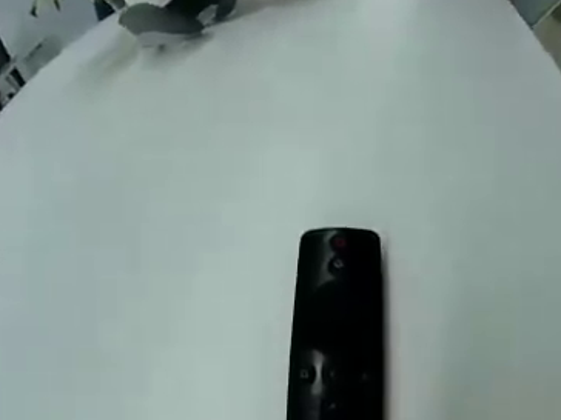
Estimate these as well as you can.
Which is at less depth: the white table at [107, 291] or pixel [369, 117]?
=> white table at [107, 291]
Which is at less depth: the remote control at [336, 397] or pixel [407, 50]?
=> remote control at [336, 397]
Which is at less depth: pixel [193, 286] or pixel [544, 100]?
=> pixel [193, 286]
